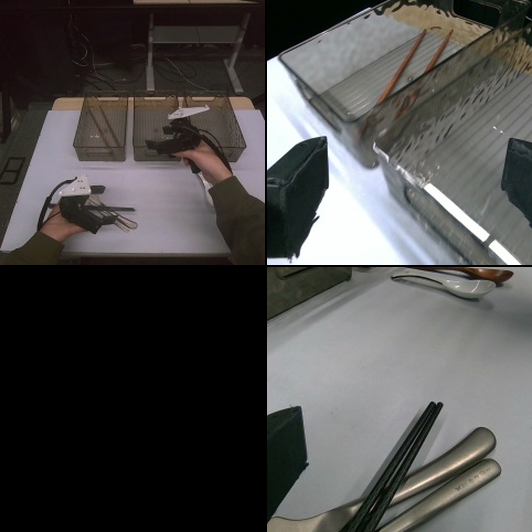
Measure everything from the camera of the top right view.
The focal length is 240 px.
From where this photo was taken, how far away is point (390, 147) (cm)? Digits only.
19.5

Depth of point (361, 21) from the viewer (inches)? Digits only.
12.5

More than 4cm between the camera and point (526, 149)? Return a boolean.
True

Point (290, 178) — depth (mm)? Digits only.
63

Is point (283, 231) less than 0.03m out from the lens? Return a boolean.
False

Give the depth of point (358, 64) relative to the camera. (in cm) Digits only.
35.2

